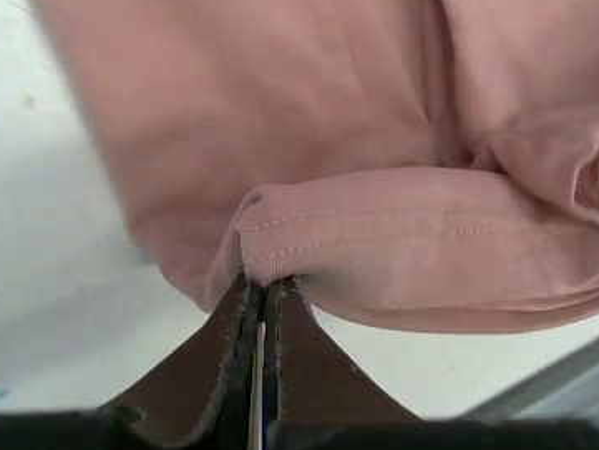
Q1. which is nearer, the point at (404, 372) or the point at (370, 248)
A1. The point at (370, 248).

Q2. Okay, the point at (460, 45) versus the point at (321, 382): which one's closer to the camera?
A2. The point at (321, 382).

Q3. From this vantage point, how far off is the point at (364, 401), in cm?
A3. 8.0cm.

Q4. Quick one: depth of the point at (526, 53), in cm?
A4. 23.2cm.

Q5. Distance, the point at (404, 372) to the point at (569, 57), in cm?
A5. 13.6cm.

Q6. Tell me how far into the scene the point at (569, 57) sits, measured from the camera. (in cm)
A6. 24.2cm.

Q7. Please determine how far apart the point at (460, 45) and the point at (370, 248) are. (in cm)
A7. 10.2cm.

